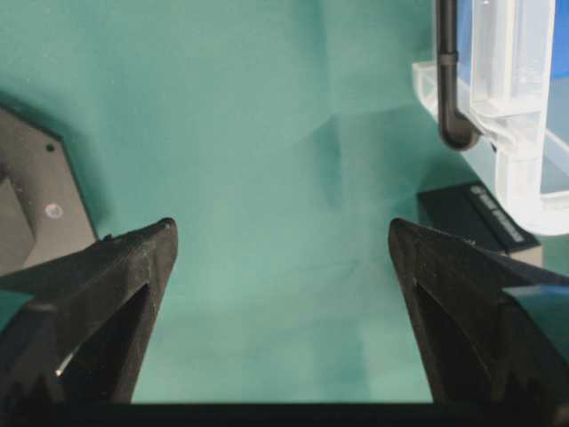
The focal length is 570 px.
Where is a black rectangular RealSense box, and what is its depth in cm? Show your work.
Position in the image: (465, 211)
Endpoints: (424, 192), (533, 235)
Size in pixels = sqrt((533 - 424)^2 + (235 - 192)^2) = 117 px
Real size ≈ 8.4 cm
Distance from the camera = focal length * real size / size in pixels = 570 * 8.4 / 117 = 40.9 cm
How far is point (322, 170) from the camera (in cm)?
40.5
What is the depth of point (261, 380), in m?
0.500
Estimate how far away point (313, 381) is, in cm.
50.2
